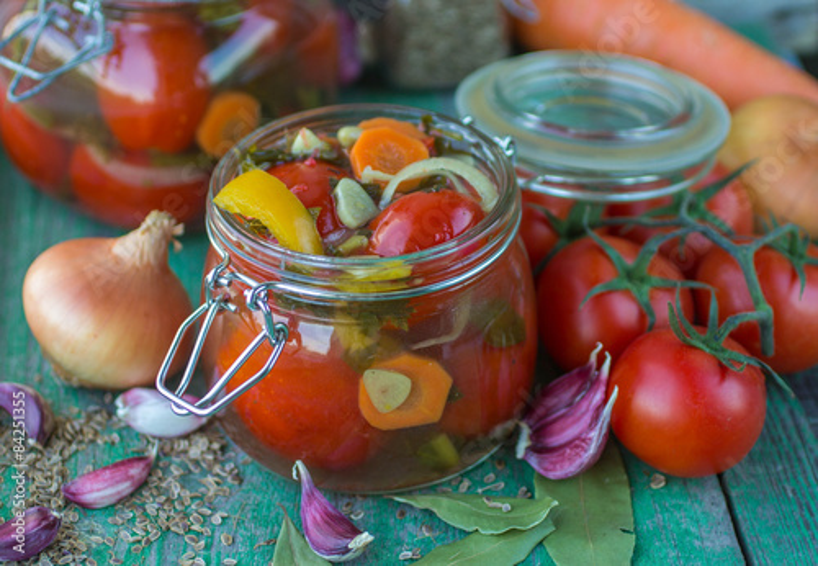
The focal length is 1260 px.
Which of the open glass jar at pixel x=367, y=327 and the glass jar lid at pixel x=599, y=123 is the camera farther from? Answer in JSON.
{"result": "glass jar lid"}
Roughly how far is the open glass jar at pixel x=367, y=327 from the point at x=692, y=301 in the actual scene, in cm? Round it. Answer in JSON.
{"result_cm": 13}
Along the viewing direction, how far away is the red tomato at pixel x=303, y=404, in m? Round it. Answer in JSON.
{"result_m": 0.39}
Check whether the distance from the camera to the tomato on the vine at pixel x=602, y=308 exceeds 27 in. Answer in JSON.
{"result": false}
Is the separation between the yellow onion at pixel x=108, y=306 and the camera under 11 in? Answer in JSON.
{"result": false}
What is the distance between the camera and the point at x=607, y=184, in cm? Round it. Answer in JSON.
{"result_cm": 47}
